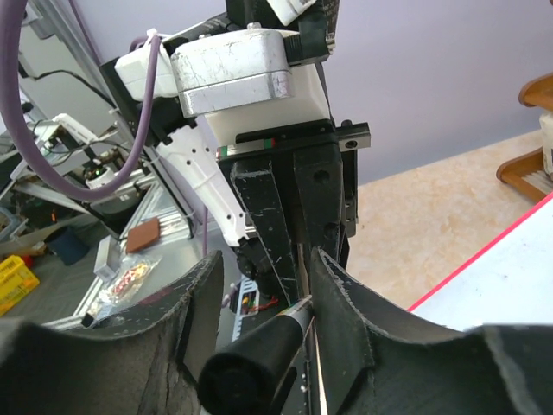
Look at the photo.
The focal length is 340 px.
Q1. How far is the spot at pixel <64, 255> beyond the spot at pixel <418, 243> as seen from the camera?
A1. 2120 mm

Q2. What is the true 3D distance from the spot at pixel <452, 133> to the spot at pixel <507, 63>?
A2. 166 mm

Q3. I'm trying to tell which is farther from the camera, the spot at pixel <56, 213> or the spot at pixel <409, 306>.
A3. the spot at pixel <56, 213>

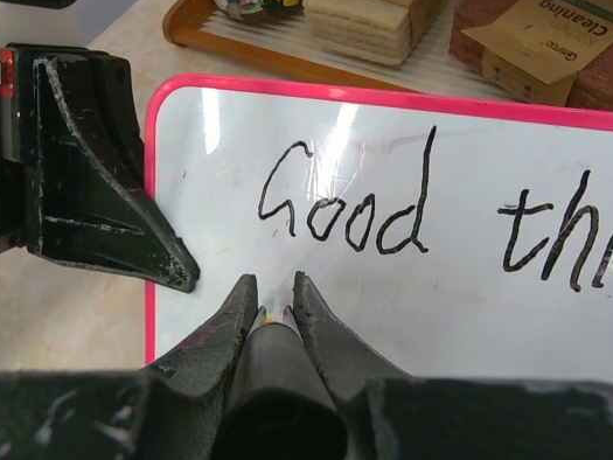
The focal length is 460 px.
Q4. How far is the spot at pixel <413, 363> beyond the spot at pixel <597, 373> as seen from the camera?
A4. 27 mm

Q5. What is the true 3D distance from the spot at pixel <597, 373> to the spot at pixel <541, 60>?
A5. 231 mm

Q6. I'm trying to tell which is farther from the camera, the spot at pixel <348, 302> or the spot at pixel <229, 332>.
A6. the spot at pixel <348, 302>

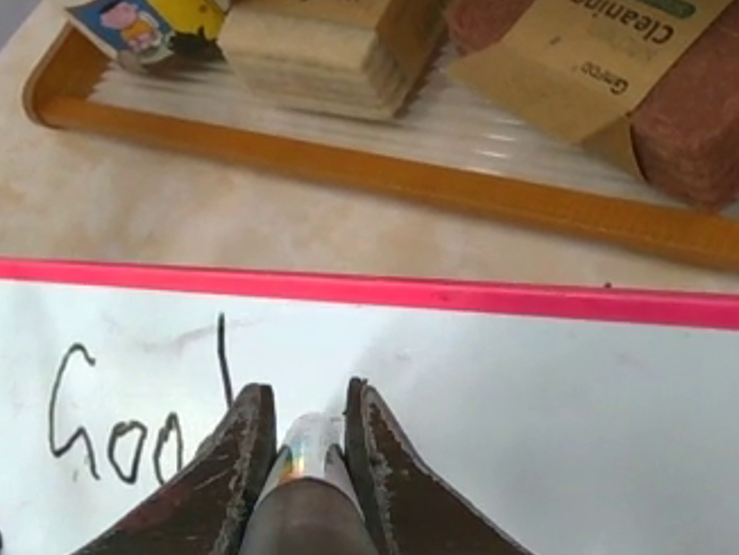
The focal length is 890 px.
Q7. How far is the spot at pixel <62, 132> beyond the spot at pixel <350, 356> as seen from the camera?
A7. 405 mm

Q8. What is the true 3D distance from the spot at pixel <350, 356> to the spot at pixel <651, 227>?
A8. 213 mm

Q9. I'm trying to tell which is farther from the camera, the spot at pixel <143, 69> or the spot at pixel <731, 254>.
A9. the spot at pixel <143, 69>

